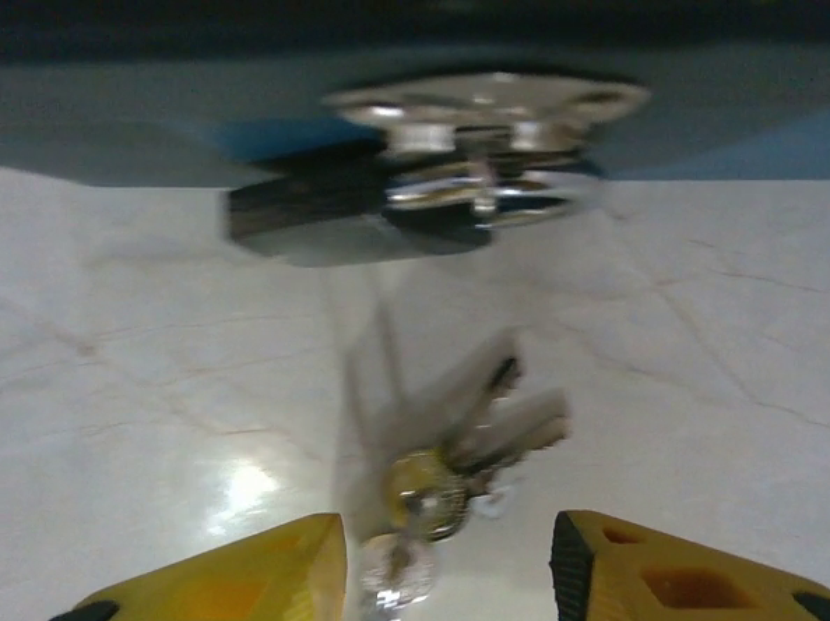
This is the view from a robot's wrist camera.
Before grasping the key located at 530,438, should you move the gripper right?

yes

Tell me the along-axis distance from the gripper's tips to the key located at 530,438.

2.1 cm

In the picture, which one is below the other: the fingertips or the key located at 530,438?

the fingertips

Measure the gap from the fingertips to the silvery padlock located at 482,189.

6.1 cm

